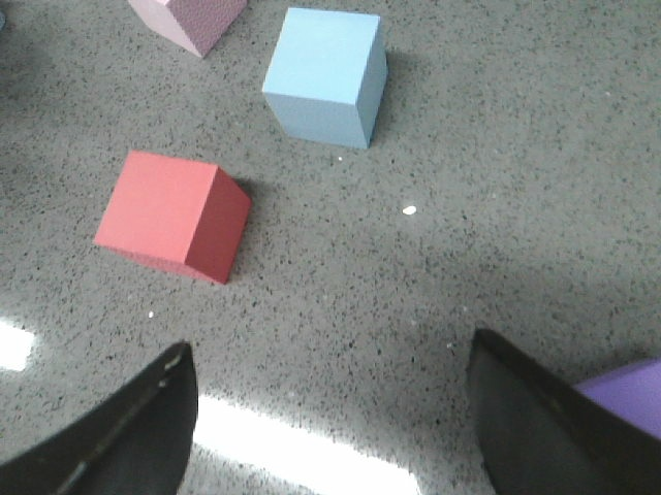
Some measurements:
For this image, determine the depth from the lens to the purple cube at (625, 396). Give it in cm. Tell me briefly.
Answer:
It's 22.2 centimetres away.
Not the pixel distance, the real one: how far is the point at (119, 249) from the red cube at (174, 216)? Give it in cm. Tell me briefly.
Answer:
It comes to 3.7 centimetres.
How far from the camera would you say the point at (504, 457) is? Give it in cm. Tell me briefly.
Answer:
9.8 centimetres or so.
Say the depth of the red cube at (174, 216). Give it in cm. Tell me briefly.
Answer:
29.2 centimetres from the camera.
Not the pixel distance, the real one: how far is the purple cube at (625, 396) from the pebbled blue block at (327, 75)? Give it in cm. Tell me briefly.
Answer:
Roughly 22.1 centimetres.
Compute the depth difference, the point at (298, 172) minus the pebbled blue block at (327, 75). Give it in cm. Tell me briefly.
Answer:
By about 5.5 centimetres.
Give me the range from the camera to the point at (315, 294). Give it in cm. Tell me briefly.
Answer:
Looks like 32.5 centimetres.
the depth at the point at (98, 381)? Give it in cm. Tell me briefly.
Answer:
I'd say 33.5 centimetres.
